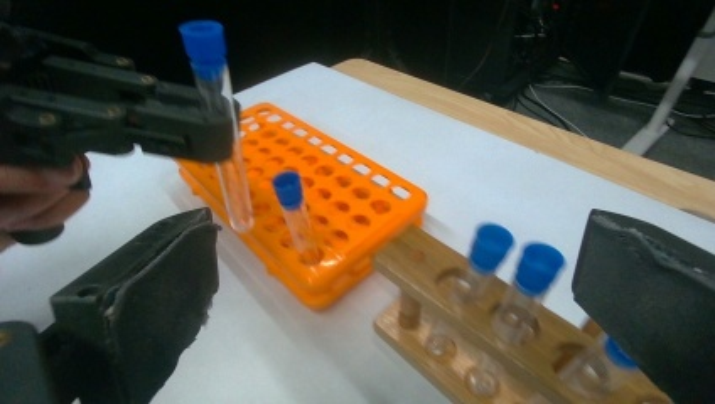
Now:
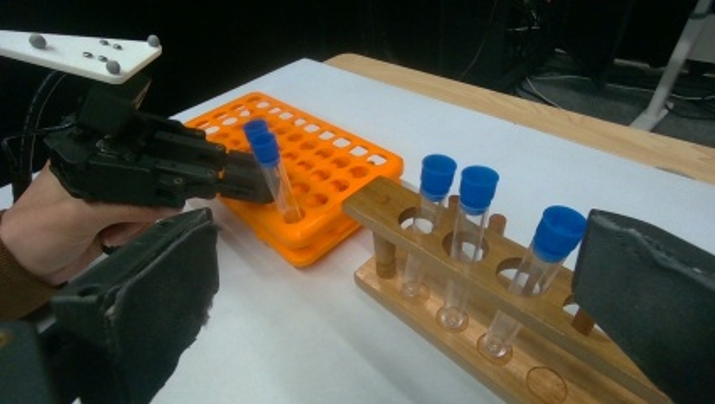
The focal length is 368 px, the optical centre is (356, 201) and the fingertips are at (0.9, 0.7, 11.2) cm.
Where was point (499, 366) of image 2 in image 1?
out of view
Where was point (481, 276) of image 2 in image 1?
[524, 358]
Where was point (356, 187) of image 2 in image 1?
[380, 228]
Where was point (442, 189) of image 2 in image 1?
[493, 263]
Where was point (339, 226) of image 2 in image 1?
[359, 264]
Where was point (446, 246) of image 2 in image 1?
[488, 319]
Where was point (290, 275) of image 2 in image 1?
[303, 315]
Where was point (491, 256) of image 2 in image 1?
[543, 339]
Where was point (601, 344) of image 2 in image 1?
out of view
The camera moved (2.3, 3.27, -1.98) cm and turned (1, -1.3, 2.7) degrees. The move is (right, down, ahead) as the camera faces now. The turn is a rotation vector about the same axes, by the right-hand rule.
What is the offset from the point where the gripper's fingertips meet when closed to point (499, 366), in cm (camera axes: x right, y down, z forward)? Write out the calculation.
In image 1: out of view, so can't triangulate
Estimated depth ~ 20.6 cm
Right of the camera = (x - centre x) * depth / focal length = (499 - 356) * 20.6 / 368 = 8.0 cm
Down from the camera = (y - centre y) * depth / focal length = (366 - 201) * 20.6 / 368 = 9.2 cm
Offset = (right, down, depth) - fingertips = (8.0, 9.2, 20.6) - (0.9, 0.7, 11.2) = (7.1, 8.5, 9.4) cm
Would the fingertips close on that exact spot? no
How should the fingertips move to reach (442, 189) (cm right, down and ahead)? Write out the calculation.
In image 1: (493, 263)
Lens distortion: small
With the camera's turn undone = (493, 263) rotated by (-1, 1.3, -2.7) degrees = (506, 263)
Shift in y = 263 - 189 = 74 px
Pixels from centre = 263 - 201 = 62 px
Depth = (focal length * move down - pixels from centre * move ahead) / shift = (368 * 3.27 - 62 * (-1.98)) / 74 = (1203.36 - (-122.76)) / 74 = 1326.12 / 74 = 17.9 cm
Right of the camera = (x - centre x) * depth / focal length = (442 - 356) * 17.9 / 368 = 4.2 cm
Down from the camera = (y - centre y) * depth / focal length = (189 - 201) * 17.9 / 368 = -0.6 cm
Offset = (right, down, depth) - fingertips = (4.2, -0.6, 17.9) - (0.9, 0.7, 11.2) = (3.3, -1.3, 6.7) cm
Would the fingertips close on that exact spot? no
